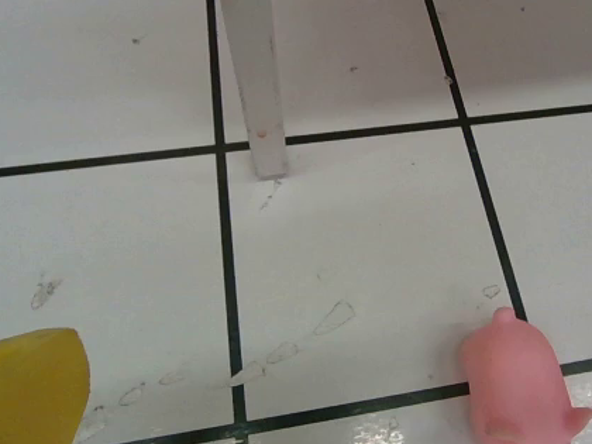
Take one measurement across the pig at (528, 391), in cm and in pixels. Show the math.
True size ≈ 3.2 cm
Opposite edges: (471, 428), (560, 371)
Size in pixels = √((560 − 471)² + (428 − 371)²) = 106 px
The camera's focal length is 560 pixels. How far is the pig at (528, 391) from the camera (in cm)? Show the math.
Depth = focal length × true size / size in pixels = 560 × 3.2 / 106 = 16.9 cm
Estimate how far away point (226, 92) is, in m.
0.230
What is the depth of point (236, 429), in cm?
17.4
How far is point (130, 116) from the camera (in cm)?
22.1
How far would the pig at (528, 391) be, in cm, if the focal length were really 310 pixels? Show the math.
Depth = focal length × true size / size in pixels = 310 × 3.2 / 106 = 9.4 cm
